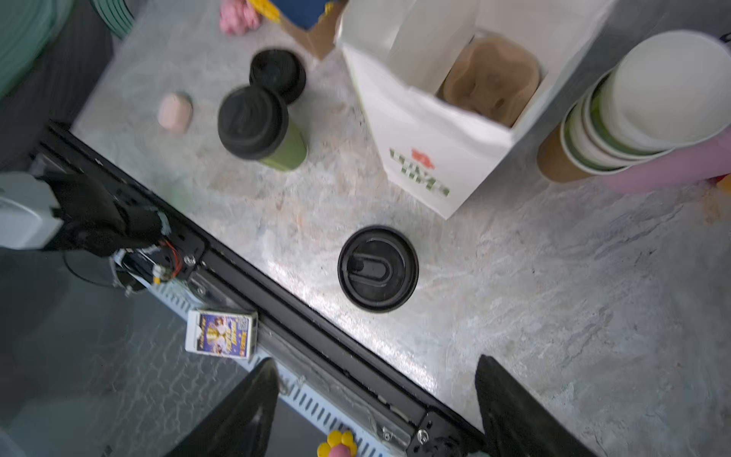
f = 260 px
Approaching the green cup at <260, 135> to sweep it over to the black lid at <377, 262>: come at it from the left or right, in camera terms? Left.
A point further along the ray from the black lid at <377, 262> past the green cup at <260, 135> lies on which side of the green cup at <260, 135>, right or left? Left.
